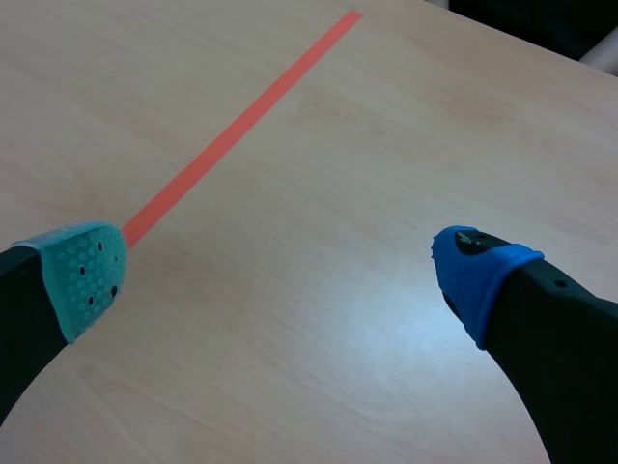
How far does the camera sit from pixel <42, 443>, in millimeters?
240 mm
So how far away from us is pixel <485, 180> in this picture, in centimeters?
39.8 cm
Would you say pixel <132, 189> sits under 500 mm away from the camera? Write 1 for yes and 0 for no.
1
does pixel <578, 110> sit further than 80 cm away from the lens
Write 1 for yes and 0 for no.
0
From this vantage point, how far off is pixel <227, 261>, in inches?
12.6 in
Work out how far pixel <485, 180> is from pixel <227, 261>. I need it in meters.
0.277 m
